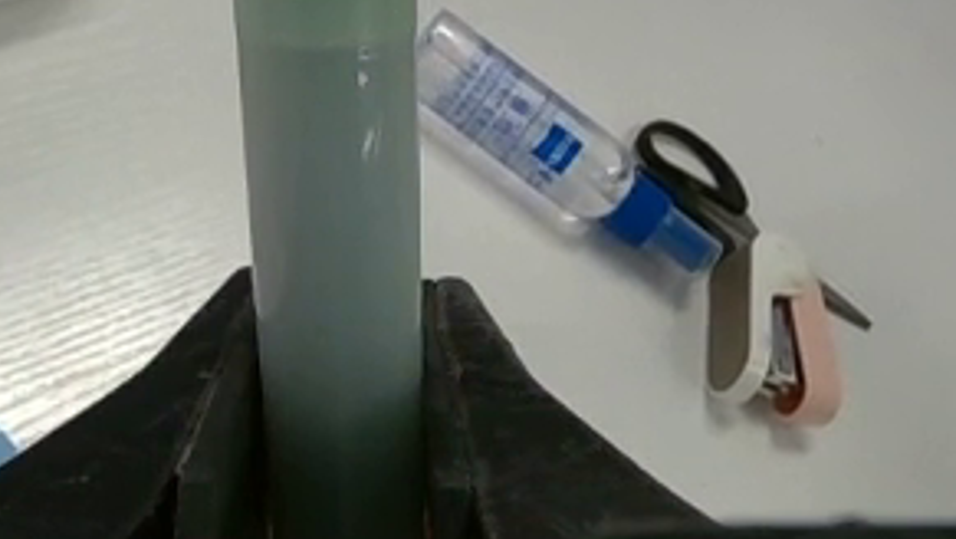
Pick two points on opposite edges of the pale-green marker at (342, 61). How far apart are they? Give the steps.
Real size ≈ 1.3 cm
Edges: (241, 65), (412, 59)
Apparent size = √((412 − 241)² + (65 − 59)²) = 171 px
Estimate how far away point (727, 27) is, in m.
0.568
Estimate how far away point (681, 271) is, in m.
0.473
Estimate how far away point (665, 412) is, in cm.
43.4
